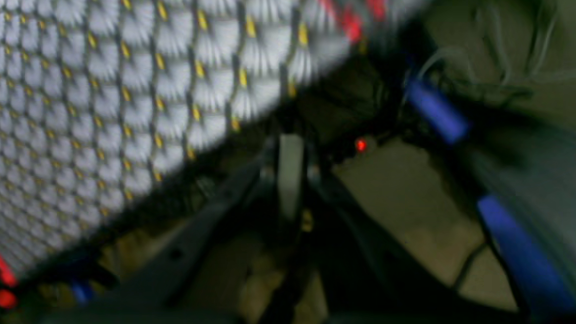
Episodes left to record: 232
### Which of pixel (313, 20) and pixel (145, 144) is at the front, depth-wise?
pixel (313, 20)

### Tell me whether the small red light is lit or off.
The small red light is lit.

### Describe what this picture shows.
A blurry, dim view shows a surface with a repeating white, grey and yellow pattern, beside a darker area with a glowing red light, thin cables and a blue-edged dark object.

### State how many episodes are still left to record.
There are 232 episodes left to record.

